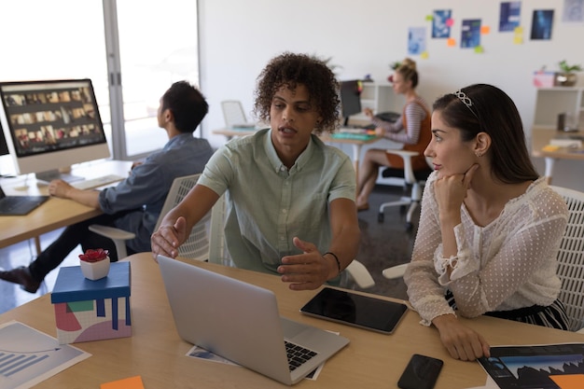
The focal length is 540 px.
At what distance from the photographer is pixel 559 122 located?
4.89 meters

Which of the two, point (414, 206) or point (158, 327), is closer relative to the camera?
point (158, 327)

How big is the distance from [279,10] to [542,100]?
9.82ft

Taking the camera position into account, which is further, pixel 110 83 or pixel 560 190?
pixel 110 83

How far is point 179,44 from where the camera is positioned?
6543 mm

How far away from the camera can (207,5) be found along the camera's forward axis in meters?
6.64

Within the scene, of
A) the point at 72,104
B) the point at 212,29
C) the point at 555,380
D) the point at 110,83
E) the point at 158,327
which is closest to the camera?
the point at 555,380

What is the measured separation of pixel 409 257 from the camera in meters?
4.02

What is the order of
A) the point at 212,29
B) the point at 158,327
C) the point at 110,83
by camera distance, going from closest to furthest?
1. the point at 158,327
2. the point at 110,83
3. the point at 212,29

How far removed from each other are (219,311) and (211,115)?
239 inches

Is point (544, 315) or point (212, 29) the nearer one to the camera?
point (544, 315)

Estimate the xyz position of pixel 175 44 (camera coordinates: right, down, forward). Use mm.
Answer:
(-1390, -1797, 6480)

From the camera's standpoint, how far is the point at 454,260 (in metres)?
1.39

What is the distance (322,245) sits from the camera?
1904 millimetres

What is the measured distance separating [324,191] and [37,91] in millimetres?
1722

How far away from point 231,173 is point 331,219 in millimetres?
380

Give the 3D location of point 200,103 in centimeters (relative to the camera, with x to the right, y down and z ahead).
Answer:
(-46, -46, 272)

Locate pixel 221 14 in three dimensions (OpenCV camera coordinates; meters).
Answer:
(-0.85, -2.19, 6.57)

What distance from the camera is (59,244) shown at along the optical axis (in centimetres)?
285

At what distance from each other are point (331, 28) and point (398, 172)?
209 centimetres

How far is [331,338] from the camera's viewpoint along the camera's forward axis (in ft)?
4.16

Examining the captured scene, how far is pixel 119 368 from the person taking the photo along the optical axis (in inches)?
45.4

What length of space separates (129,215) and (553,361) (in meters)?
2.04
